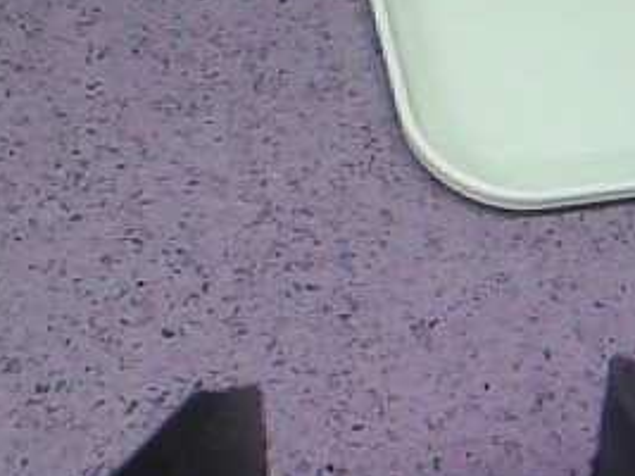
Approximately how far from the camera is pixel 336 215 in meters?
0.318

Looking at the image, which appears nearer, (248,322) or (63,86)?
(248,322)

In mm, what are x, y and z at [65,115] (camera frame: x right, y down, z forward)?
(-70, -34, 332)

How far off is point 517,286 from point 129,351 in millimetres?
101

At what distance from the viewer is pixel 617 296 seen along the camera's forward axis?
30.8 cm

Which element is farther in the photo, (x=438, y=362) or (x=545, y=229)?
(x=545, y=229)

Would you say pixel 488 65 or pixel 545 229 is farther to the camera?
pixel 488 65

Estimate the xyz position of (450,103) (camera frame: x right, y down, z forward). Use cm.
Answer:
(3.9, -3.9, 33.6)

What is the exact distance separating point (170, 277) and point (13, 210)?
4.6 cm

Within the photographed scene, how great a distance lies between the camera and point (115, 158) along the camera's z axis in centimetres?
32.6

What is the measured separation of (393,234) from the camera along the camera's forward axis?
0.316 m

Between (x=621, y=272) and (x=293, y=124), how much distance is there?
0.101m

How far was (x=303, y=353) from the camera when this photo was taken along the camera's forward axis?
29.8 centimetres

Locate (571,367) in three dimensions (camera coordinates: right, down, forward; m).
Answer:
(0.066, 0.034, 0.298)

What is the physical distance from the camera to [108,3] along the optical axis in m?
0.353

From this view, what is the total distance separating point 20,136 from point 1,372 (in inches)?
2.73

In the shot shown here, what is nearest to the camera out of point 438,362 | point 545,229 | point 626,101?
point 438,362

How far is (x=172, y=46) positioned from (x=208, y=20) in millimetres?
14

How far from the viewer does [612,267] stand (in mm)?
313

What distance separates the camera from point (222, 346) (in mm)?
299

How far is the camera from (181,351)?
0.977 ft

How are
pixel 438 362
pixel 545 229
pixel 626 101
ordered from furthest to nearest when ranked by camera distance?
pixel 626 101, pixel 545 229, pixel 438 362

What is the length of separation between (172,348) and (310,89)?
3.49 inches
